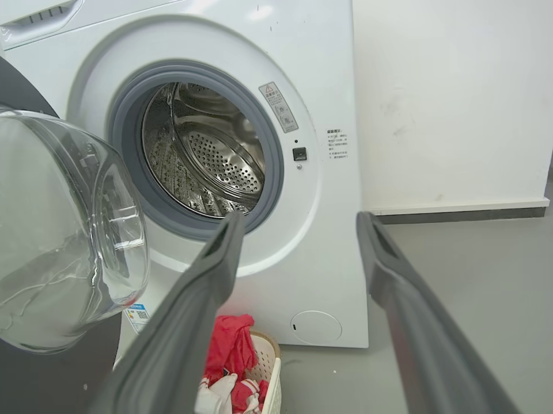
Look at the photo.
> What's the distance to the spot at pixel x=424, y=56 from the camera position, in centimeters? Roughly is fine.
Approximately 84 centimeters
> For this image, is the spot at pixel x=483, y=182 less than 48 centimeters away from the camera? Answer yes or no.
No
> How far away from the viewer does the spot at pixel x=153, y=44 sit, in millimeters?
Approximately 448 millimeters
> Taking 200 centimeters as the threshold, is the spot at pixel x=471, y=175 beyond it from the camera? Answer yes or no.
No
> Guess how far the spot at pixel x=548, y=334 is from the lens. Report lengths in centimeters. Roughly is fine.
Approximately 58 centimeters
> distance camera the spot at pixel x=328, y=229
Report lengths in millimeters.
Approximately 501 millimeters
